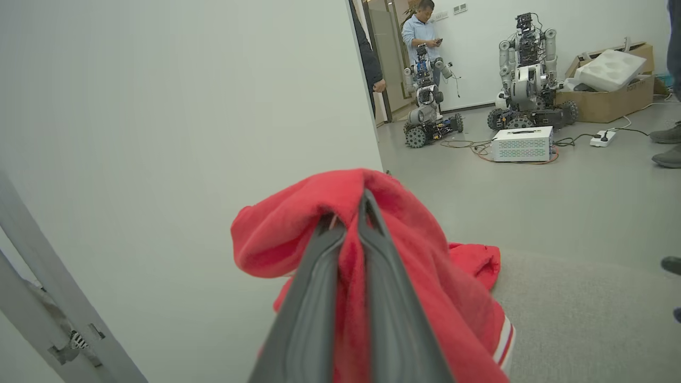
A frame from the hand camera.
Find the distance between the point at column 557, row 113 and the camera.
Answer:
~2.18 m
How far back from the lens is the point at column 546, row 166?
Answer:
~1.69 m
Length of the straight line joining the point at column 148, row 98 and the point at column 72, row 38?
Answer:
~0.13 m
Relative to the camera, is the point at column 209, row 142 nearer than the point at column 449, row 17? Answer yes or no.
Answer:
yes
